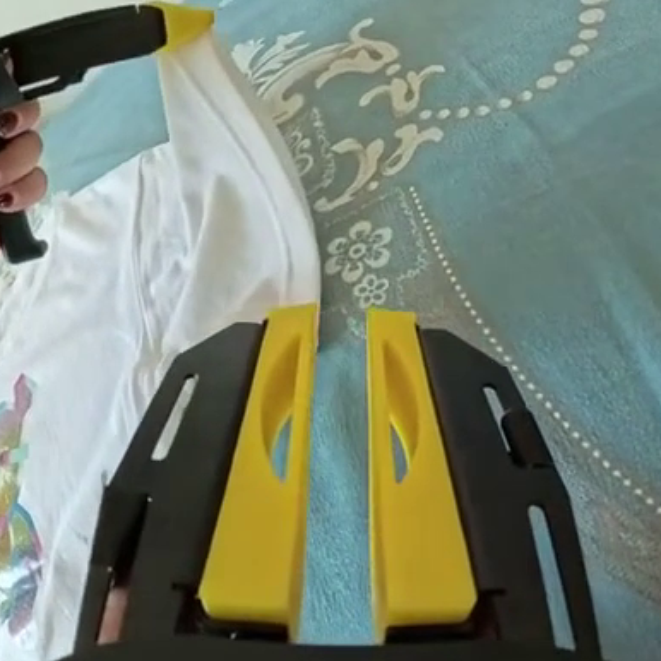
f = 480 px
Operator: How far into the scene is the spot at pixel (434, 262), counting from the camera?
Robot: 20.7 cm or so.
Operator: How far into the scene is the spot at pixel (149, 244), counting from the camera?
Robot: 33.7 cm or so.
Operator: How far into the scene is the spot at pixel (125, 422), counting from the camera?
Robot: 27.4 cm or so.
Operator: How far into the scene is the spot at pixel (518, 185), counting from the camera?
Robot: 19.9 cm or so.
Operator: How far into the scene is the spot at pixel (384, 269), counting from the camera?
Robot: 22.1 cm or so.
